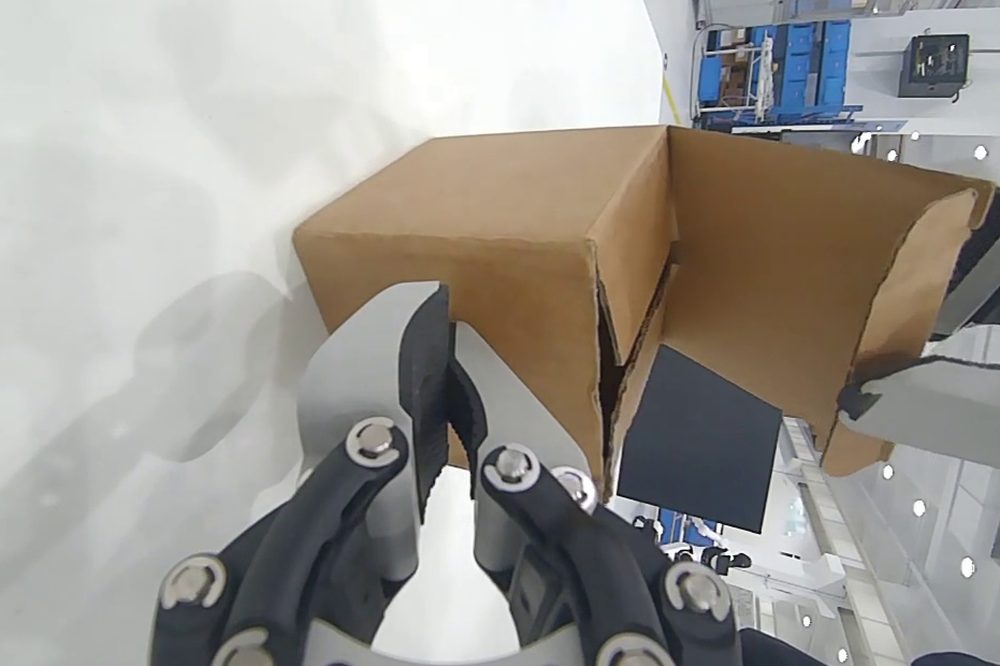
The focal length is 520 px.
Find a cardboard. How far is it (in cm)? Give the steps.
Position in the image: (788, 268)
Edges: (298, 253), (918, 353)
Apparent size = sqrt((918 - 298)**2 + (353 - 253)**2) = 628 px
Physical size ~ 15.8 cm
Distance from the camera = focal length * physical size / apparent size = 520 * 15.8 / 628 = 13.1 cm
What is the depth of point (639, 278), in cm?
14.2
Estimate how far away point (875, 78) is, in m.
5.353
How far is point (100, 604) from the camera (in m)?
0.101
